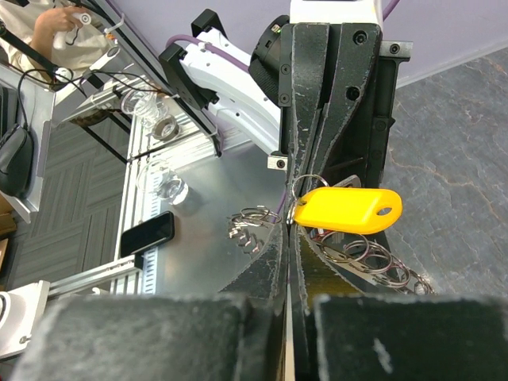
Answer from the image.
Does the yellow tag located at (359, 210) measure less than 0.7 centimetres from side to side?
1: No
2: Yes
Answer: 1
